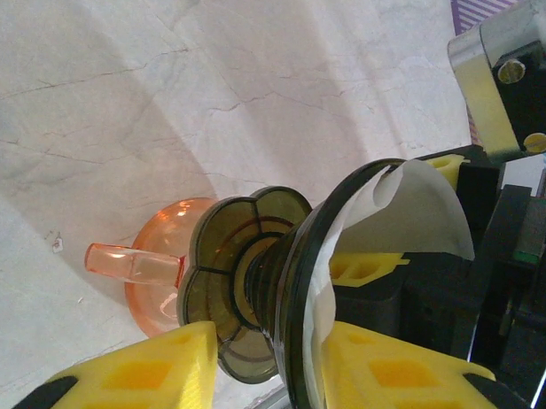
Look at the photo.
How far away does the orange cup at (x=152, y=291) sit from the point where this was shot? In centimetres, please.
about 21.9 cm

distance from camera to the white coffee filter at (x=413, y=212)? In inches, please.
about 5.3 in

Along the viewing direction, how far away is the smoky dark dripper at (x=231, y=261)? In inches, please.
about 6.3 in

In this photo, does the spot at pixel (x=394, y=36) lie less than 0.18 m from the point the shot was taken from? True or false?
false

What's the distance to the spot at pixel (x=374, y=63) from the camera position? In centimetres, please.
about 40.4 cm

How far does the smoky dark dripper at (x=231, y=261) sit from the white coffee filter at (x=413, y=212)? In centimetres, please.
about 8.1 cm

